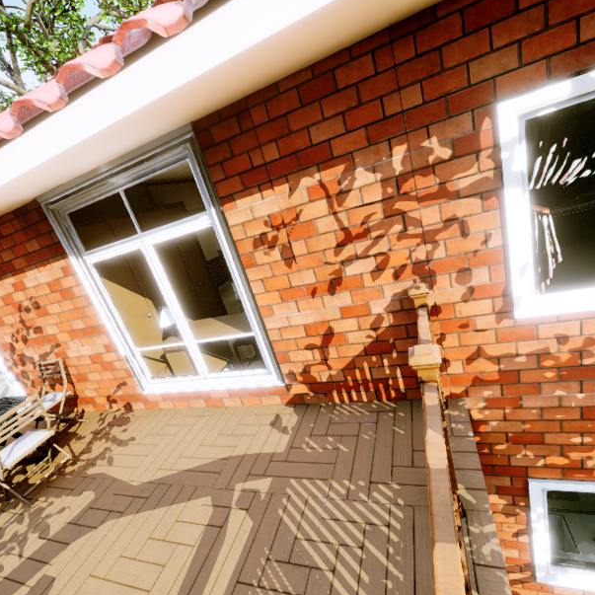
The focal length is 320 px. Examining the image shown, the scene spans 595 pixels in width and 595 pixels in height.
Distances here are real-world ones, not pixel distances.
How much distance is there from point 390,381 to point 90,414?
4.18 meters

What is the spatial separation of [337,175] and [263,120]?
0.66 meters

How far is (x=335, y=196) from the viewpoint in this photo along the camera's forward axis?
7.73 ft

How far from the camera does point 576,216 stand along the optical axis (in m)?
4.81

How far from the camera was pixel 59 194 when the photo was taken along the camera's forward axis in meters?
3.12

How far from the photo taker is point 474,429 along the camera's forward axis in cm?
274

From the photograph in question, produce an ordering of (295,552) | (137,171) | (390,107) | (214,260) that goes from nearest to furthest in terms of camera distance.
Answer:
(295,552) → (390,107) → (137,171) → (214,260)

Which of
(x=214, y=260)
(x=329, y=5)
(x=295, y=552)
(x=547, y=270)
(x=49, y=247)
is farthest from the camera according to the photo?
(x=214, y=260)

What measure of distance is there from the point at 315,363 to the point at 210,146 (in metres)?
2.06

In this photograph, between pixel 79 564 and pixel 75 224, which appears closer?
pixel 79 564

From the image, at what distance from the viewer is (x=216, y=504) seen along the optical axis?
2378 millimetres

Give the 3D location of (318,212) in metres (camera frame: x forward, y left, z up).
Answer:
(2.44, -0.16, 0.65)

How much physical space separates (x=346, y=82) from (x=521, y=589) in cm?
509

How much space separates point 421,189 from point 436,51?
0.76 meters

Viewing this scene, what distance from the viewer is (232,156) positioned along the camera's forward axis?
8.12 feet

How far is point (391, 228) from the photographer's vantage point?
232 centimetres

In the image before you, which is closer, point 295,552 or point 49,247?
point 295,552

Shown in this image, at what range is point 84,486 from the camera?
3015mm

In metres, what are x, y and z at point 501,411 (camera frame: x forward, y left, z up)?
(2.60, -1.69, -0.95)

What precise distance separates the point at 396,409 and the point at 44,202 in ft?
13.0

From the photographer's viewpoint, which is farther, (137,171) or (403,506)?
(137,171)

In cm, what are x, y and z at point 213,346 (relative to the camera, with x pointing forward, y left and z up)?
(401, 107, -63)

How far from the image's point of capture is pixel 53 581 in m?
2.17
